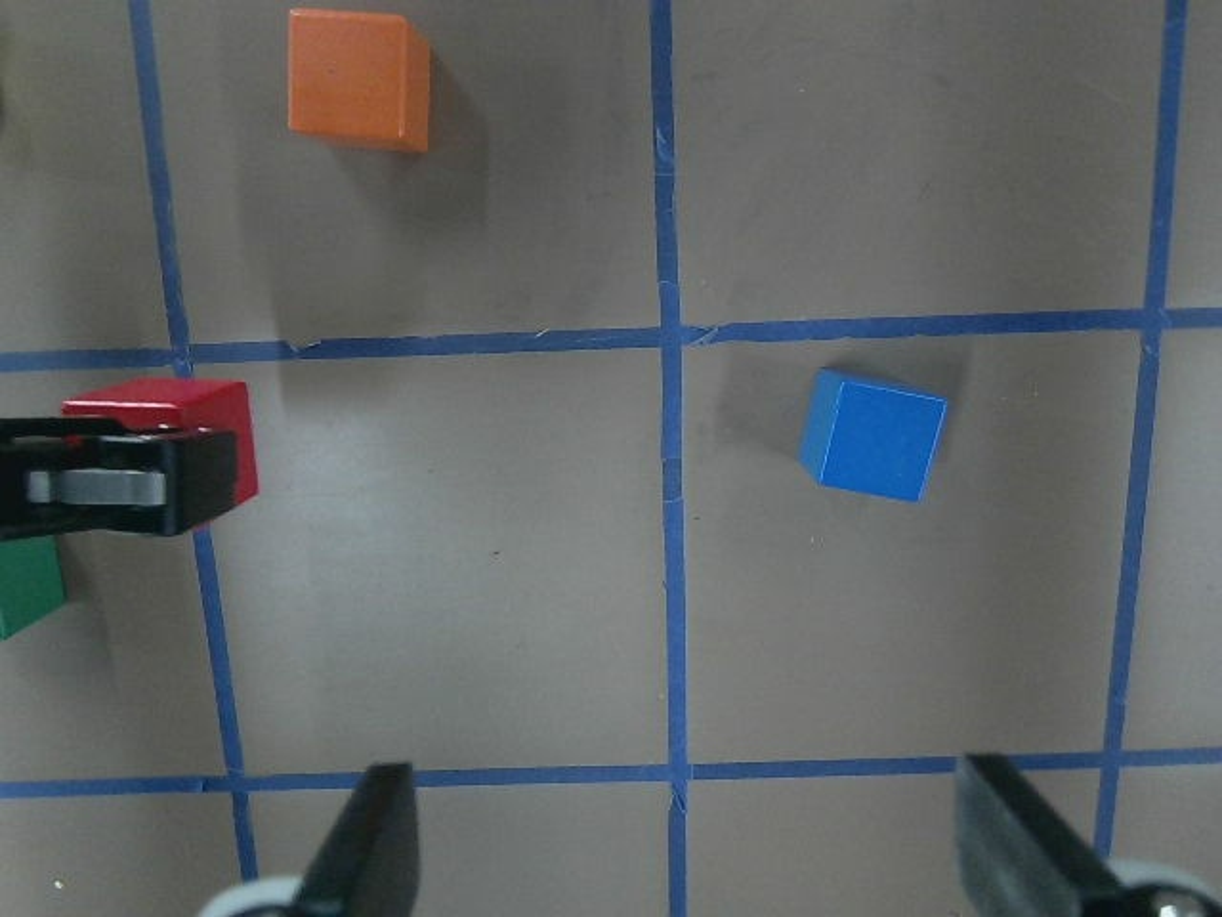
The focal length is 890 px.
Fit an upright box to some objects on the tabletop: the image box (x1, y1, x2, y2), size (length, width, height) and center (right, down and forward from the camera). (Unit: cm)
- orange cube: [288, 10, 430, 153], [5.3, 5.1, 5.0], [-10.7, -16.2, 39.2] cm
- blue cube: [800, 369, 947, 502], [5.3, 5.0, 5.0], [11.9, -1.4, 42.0] cm

